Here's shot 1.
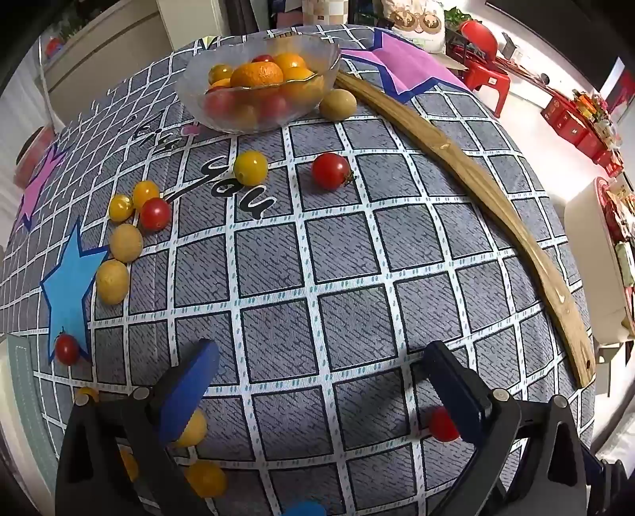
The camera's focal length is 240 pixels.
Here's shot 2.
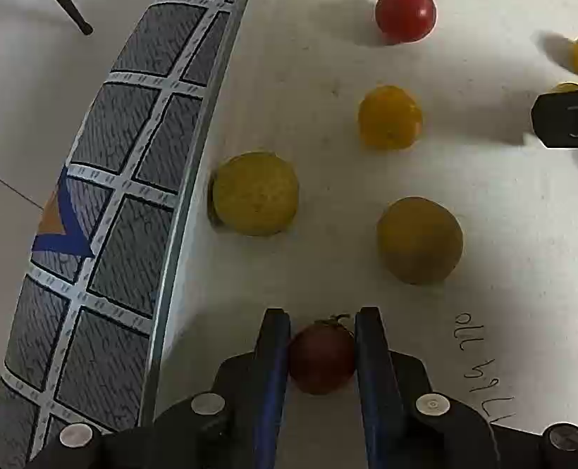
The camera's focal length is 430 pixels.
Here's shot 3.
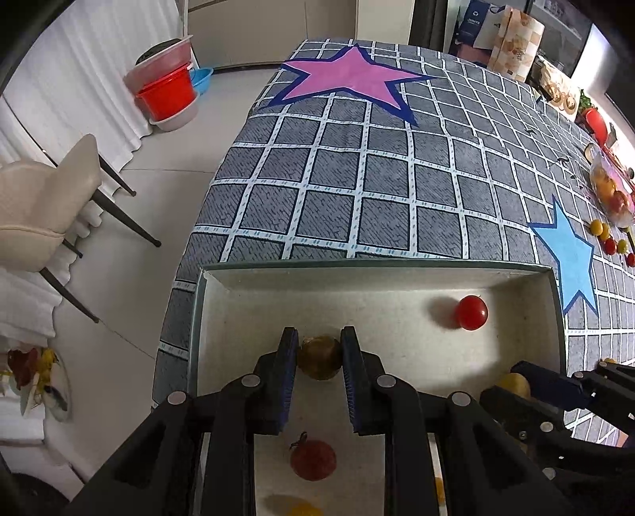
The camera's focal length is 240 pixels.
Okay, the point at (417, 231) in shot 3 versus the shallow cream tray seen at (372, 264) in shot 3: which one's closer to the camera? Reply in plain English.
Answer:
Between the shallow cream tray seen at (372, 264) in shot 3 and the point at (417, 231) in shot 3, the nearer to the camera turns out to be the shallow cream tray seen at (372, 264) in shot 3.
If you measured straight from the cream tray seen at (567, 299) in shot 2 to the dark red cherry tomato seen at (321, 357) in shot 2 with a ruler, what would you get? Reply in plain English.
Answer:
The cream tray seen at (567, 299) in shot 2 and the dark red cherry tomato seen at (321, 357) in shot 2 are 87 mm apart.
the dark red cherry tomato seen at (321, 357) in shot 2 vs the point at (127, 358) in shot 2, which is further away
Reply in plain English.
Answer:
Between the dark red cherry tomato seen at (321, 357) in shot 2 and the point at (127, 358) in shot 2, the greater distance from the camera belongs to the point at (127, 358) in shot 2.
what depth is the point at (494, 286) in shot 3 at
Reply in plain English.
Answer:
Relative to the camera, the point at (494, 286) in shot 3 sits at a depth of 132 mm.
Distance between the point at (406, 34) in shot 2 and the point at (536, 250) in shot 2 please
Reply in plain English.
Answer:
The Euclidean distance from the point at (406, 34) in shot 2 to the point at (536, 250) in shot 2 measures 89 mm.
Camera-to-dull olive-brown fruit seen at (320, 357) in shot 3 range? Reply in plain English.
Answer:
The distance from the camera to the dull olive-brown fruit seen at (320, 357) in shot 3 is 109 mm.
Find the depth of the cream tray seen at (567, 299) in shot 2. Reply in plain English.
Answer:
The estimated depth of the cream tray seen at (567, 299) in shot 2 from the camera is 125 mm.
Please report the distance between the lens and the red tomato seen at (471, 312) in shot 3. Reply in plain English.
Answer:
Measured from the camera, the red tomato seen at (471, 312) in shot 3 is 116 mm away.
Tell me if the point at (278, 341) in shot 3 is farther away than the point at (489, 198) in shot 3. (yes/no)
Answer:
No.
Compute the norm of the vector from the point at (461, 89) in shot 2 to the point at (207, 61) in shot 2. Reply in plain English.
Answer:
The point at (207, 61) in shot 2 lies at a distance from the point at (461, 89) in shot 2 of about 98 mm.
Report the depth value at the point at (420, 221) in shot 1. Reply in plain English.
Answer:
The distance from the camera to the point at (420, 221) in shot 1 is 132 mm.
